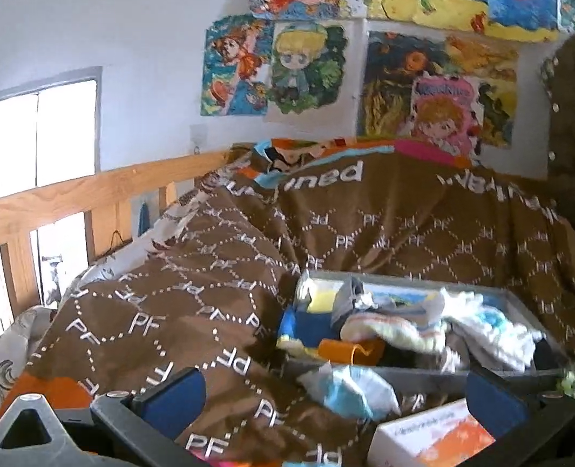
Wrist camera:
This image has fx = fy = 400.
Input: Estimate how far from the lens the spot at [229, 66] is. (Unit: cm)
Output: About 135.1 centimetres.
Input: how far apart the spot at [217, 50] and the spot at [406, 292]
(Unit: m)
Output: About 1.140 metres.
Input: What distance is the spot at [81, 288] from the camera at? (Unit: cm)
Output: About 39.9 centimetres.
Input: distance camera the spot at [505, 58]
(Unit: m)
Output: About 1.134 metres.
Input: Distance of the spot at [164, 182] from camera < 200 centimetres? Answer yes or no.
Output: Yes.
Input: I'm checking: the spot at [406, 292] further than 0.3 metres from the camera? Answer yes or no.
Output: Yes.
